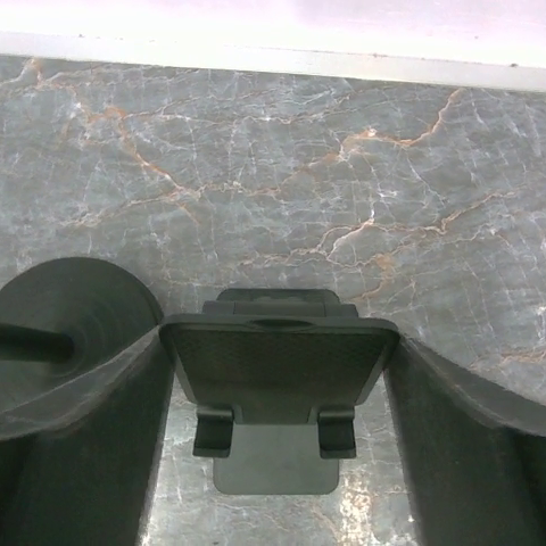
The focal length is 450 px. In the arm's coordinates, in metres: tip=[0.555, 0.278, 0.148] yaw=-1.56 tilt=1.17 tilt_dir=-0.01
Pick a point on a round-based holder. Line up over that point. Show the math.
Round-based holder: at (82, 298)
Spot straight below the gripper: (281, 335)
Error right in the picture ≈ -0.113 m
Error up in the picture ≈ 0.039 m
Picture right, in the arm's axes = (cos(yaw), sin(yaw)) = (cos(-1.56), sin(-1.56)) = (0.011, -1.000)
Picture up, in the arm's axes = (-sin(yaw), cos(yaw)) = (1.000, 0.011)
Move = error right × picture right + error up × picture up = -0.113 × (0.011, -1.000) + 0.039 × (1.000, 0.011) = (0.038, 0.113) m
Target = tip + move = (0.555, 0.278) + (0.038, 0.113) = (0.593, 0.391) m
Distance to move = √(0.038² + 0.113²) = 0.119 m
Lined up before moving (within 0.02 m)? 0.119 ≥ 0.02, so no
